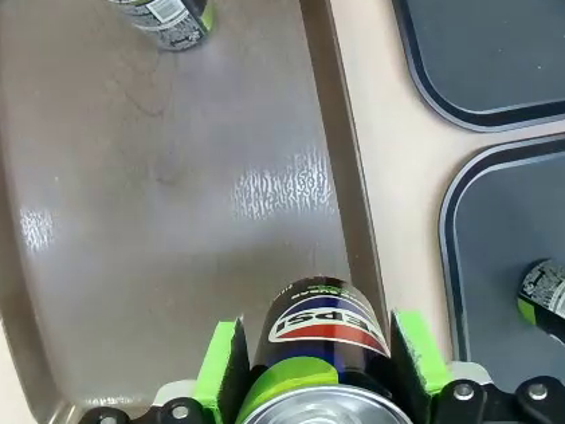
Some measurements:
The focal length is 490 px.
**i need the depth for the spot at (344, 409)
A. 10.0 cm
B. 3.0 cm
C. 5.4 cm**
A

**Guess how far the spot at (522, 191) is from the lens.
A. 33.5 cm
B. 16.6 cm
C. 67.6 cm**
A

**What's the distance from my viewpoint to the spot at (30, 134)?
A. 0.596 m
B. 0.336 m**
B

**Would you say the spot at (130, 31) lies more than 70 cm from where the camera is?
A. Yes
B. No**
B

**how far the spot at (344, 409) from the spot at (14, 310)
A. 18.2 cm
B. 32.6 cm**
B

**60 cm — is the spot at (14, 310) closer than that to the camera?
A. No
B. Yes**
B

